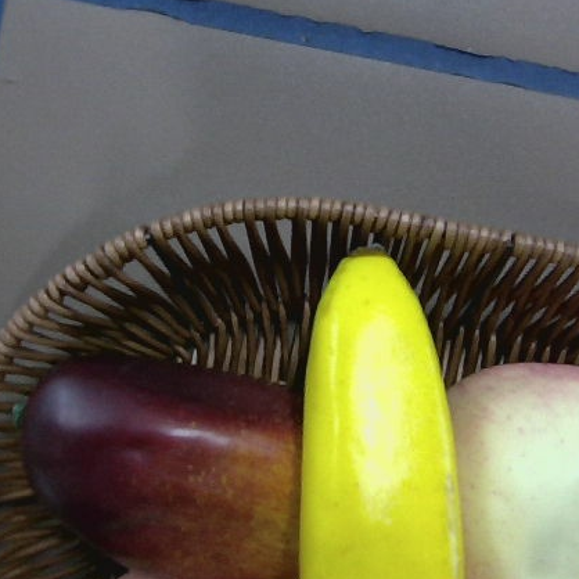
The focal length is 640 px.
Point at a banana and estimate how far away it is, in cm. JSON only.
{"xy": [381, 538], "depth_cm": 14.7}
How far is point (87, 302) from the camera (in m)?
0.20
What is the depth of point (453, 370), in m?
0.23
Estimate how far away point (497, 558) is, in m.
0.16
